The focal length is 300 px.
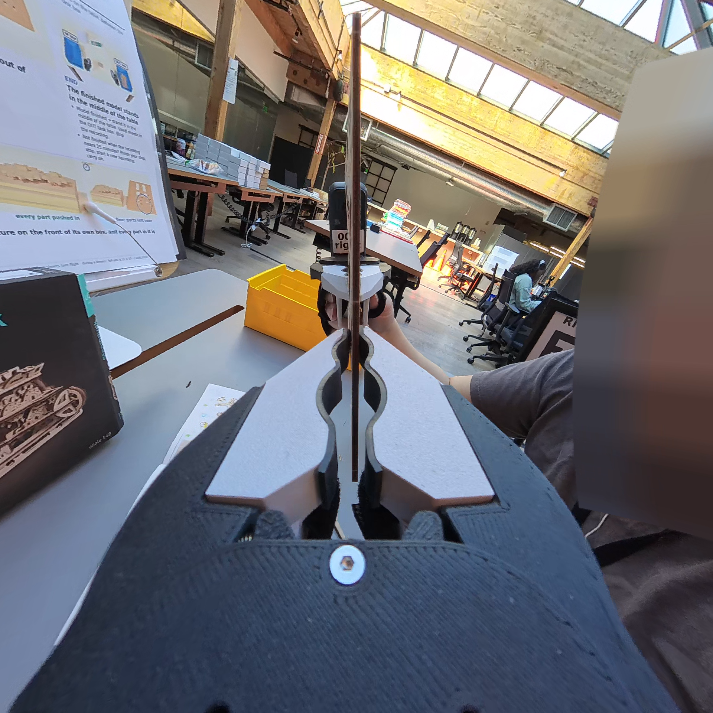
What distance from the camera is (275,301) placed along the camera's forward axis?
59.1 cm

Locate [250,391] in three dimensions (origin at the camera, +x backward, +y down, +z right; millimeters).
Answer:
(-94, 11, -33)

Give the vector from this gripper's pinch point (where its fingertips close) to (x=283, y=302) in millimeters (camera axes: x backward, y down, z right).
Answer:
(-437, -92, -142)

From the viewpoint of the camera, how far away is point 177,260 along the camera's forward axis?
42.9 cm

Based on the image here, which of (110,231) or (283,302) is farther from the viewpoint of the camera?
(283,302)

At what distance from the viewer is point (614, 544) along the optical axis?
29.8 centimetres

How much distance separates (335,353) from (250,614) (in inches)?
3.12

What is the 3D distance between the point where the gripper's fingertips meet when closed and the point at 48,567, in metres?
0.297

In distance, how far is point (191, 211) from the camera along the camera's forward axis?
2.882 metres

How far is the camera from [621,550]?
0.292 m

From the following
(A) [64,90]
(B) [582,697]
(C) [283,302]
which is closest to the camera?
(B) [582,697]

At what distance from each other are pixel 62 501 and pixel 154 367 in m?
0.211

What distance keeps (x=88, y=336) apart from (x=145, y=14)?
20.505 feet

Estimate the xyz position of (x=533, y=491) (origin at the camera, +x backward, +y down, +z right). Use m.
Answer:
(-0.065, 0.029, 0.038)

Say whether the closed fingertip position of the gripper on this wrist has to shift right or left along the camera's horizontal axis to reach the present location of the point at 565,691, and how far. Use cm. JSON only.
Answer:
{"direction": "right", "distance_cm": 2.7}

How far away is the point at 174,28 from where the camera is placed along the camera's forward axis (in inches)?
167.99

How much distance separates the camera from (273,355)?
584 mm

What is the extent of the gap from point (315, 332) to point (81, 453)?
1.310 ft

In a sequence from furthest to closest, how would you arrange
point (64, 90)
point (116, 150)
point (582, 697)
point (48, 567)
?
point (116, 150)
point (64, 90)
point (48, 567)
point (582, 697)

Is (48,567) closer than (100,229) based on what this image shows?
Yes

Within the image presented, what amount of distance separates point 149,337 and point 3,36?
34.2cm

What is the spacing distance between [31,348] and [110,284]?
0.395ft

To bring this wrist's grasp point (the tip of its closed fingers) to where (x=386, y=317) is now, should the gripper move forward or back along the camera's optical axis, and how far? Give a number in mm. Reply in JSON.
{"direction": "forward", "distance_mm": 225}

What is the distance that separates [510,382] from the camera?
18.24 inches

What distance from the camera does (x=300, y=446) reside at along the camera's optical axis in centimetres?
7.6

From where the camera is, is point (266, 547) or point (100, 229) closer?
point (266, 547)

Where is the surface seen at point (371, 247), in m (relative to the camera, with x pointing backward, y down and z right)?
(-1.882, -0.686, 0.097)
